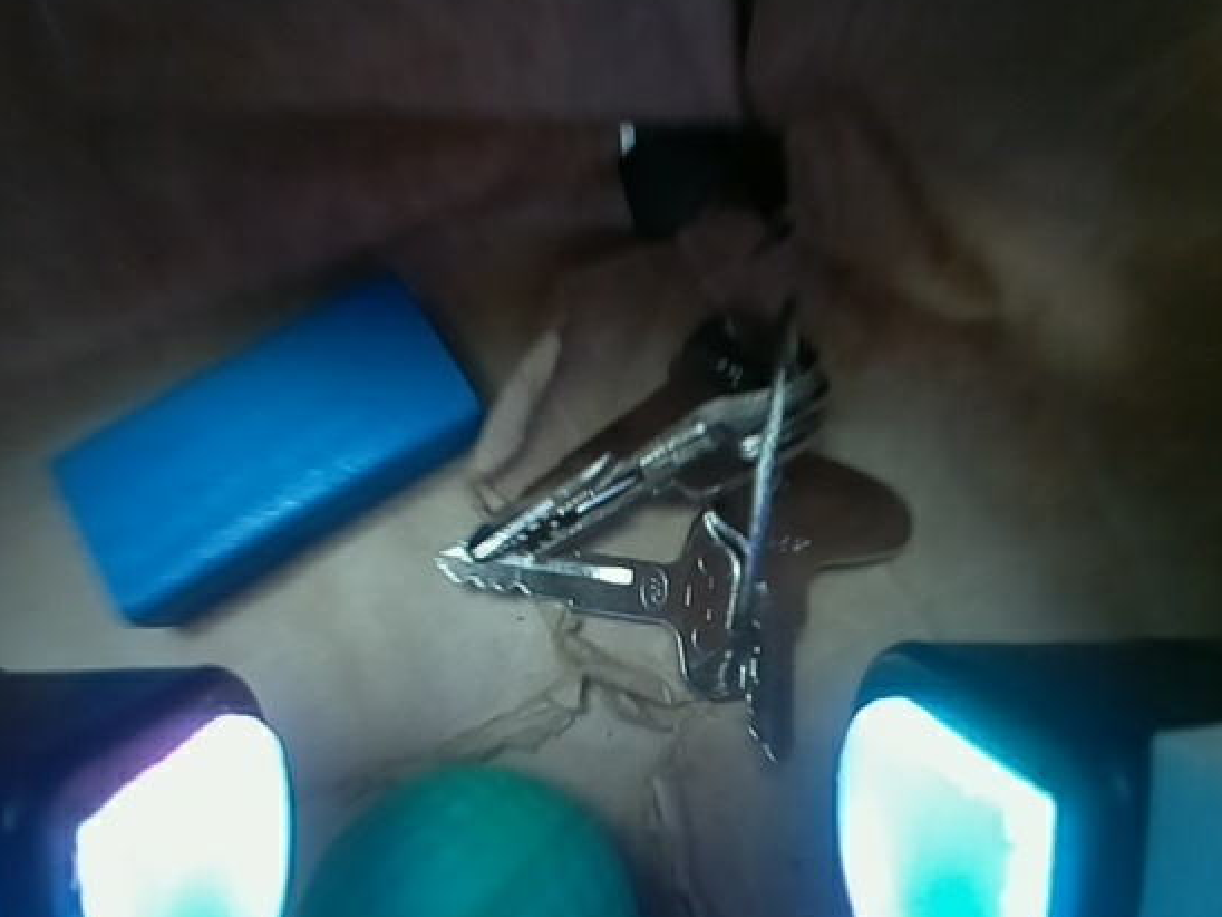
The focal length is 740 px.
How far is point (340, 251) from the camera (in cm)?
12.9
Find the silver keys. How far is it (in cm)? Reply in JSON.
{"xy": [710, 587], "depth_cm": 11.6}
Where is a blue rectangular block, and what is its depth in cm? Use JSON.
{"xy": [266, 476], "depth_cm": 11.0}
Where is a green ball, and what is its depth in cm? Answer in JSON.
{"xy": [467, 886], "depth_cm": 7.8}
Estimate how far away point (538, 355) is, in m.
0.123
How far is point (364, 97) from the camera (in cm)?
9.1
